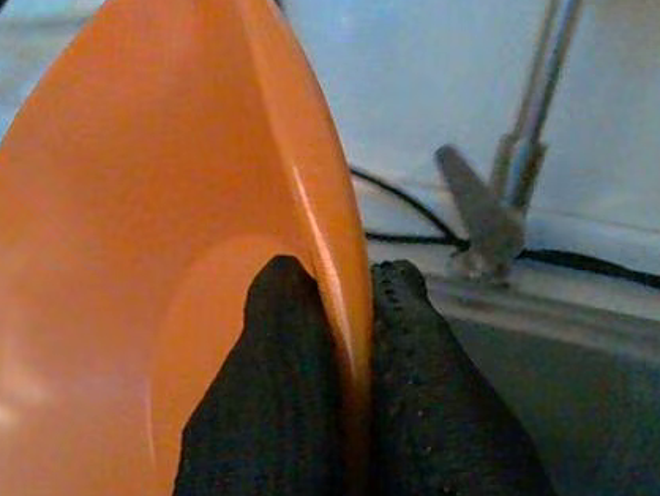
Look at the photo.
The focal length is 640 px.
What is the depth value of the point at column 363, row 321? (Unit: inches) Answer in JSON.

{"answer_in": 2.9}

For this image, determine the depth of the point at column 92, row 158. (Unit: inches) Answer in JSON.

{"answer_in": 7.3}

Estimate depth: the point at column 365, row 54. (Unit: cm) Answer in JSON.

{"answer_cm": 42.7}

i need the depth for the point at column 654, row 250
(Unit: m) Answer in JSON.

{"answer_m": 0.460}

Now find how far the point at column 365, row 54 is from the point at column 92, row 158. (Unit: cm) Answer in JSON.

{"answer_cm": 28.0}

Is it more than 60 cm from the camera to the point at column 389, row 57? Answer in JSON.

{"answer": false}

